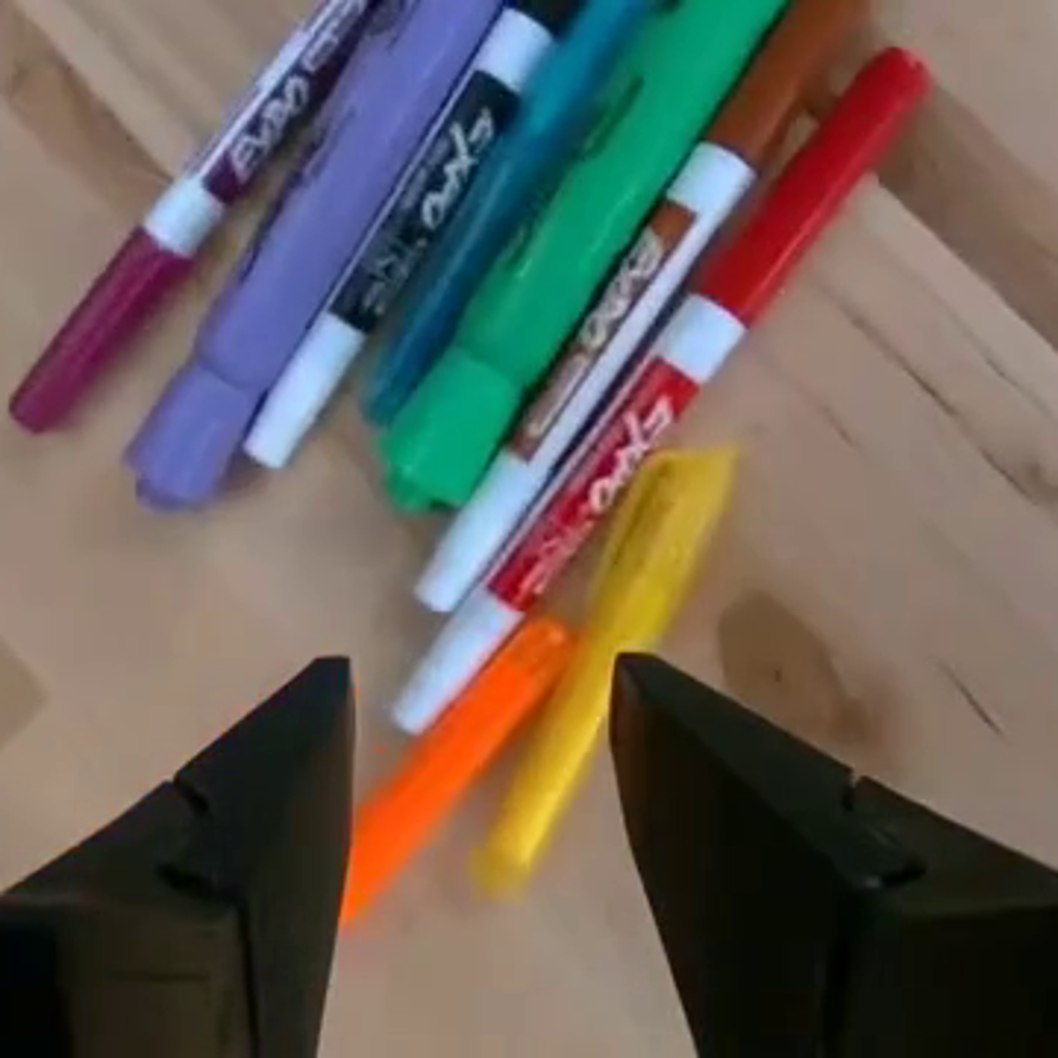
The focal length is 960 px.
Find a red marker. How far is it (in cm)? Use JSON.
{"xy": [695, 310], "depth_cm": 15.6}
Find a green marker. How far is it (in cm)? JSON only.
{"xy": [577, 251], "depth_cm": 15.5}
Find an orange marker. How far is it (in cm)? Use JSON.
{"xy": [445, 771], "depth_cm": 17.1}
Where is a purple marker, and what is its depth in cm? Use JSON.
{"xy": [324, 251], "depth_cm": 16.7}
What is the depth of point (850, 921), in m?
0.06
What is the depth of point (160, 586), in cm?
19.5
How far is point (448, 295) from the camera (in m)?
0.17
